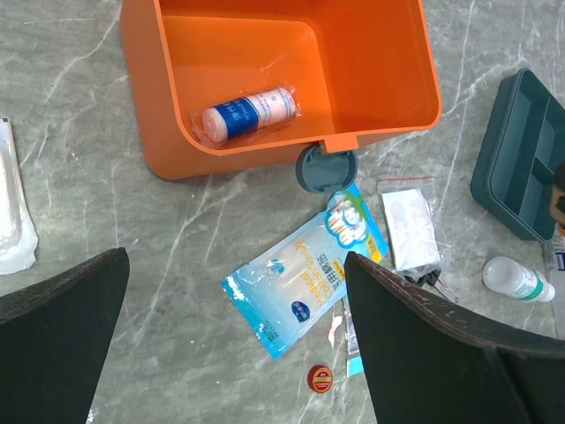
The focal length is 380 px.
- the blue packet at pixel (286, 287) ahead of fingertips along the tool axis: 0.093m
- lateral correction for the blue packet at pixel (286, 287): Right
